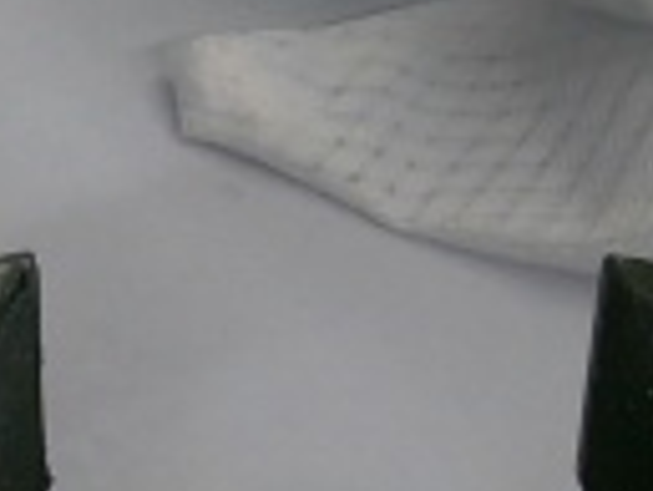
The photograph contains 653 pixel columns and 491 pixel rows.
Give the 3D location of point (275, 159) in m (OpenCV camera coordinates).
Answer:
(-0.009, -0.014, 0.179)

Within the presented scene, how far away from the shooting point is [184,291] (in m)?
0.162

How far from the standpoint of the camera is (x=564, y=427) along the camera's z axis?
0.594ft

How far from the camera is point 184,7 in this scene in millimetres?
185

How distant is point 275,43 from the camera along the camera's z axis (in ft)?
0.620

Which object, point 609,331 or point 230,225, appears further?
point 230,225

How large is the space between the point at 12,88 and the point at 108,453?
5.8cm

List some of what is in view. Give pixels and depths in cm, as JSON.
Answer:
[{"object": "cloth", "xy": [549, 149], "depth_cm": 20.5}]

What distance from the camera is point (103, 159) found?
166 millimetres

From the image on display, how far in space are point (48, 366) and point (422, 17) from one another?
0.321 ft

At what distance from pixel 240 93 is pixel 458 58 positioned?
0.045 meters

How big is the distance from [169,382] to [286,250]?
3.0 cm

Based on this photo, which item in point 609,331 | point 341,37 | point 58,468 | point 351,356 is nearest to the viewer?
point 609,331

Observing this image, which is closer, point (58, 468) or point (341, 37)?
point (58, 468)

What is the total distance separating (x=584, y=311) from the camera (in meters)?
0.193

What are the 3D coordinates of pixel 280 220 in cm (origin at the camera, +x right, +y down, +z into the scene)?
(-0.8, -0.4, 17.5)

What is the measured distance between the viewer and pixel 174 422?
153mm

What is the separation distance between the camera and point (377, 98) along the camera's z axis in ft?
0.634
